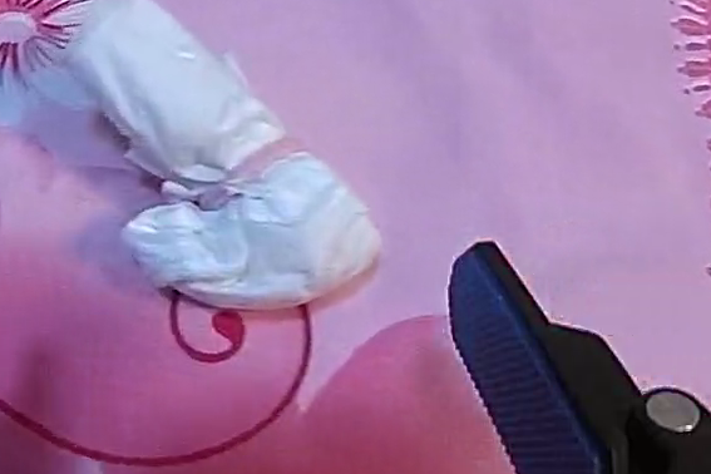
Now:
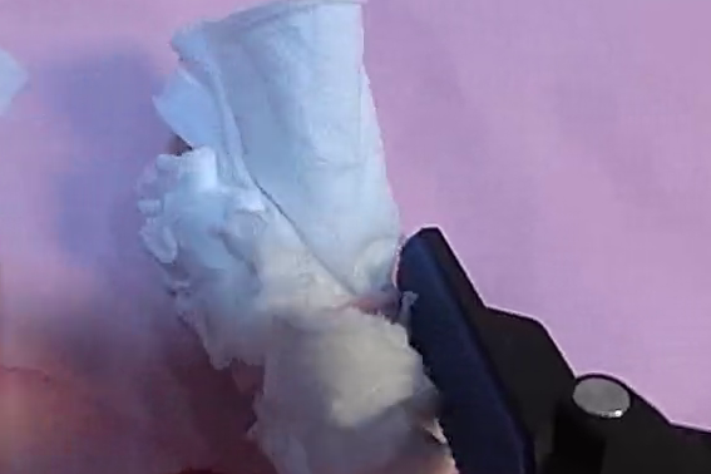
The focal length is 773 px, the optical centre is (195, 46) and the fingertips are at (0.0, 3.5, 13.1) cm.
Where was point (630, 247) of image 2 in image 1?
[542, 136]
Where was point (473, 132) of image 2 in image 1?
[424, 51]
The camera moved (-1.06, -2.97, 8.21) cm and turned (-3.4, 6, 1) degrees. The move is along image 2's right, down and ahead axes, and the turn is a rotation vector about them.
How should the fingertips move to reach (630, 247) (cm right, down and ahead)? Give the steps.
Same point in image 1: (542, 136)
Lens distortion: too large to triangulate
Depth: about 13.6 cm
Right of the camera: about 8.9 cm
Down from the camera: about 4.1 cm
From the fingertips = (right, down, depth) - fingertips = (8.9, 4.1, 13.6) - (0.0, 3.5, 13.1) = (8.9, 0.6, 0.5) cm
Would the fingertips close on that exact spot? no
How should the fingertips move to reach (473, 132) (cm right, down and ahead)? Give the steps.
Same point in image 1: (424, 51)
Lens distortion: significant, but it mostly cancels in the depth
Without the rotation = (424, 51) rotated by (3.4, -6, -1) degrees = (338, 2)
Shift in x = 338 - 473 = -135 px
Pixels from centre = 338 - 195 = 143 px
Depth = (focal length * move right - pixels from centre * move ahead) / shift = (773 * (-1.06) - 143 * 8.21) / (-135) = (-819.38 - 1174.03) / (-135) = -1993.41 / (-135) = 14.8 cm
Right of the camera: about 5.6 cm
Down from the camera: about 1.7 cm
From the fingertips = (right, down, depth) - fingertips = (5.6, 1.7, 14.8) - (0.0, 3.5, 13.1) = (5.6, -1.8, 1.7) cm
Would the fingertips close on that exact spot? no
